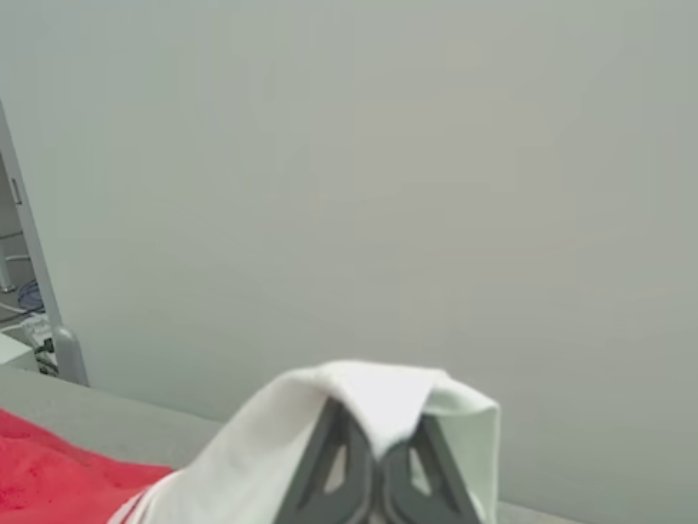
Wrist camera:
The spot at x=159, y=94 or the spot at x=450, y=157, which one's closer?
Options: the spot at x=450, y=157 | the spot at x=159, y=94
the spot at x=450, y=157
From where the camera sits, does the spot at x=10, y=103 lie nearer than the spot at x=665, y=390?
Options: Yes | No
No
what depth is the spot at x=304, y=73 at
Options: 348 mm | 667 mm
667 mm
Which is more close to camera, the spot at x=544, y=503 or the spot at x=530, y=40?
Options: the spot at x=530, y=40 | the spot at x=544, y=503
the spot at x=530, y=40
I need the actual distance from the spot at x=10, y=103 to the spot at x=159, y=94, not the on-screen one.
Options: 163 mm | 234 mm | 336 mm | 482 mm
234 mm
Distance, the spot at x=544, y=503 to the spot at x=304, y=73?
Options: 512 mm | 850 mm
512 mm
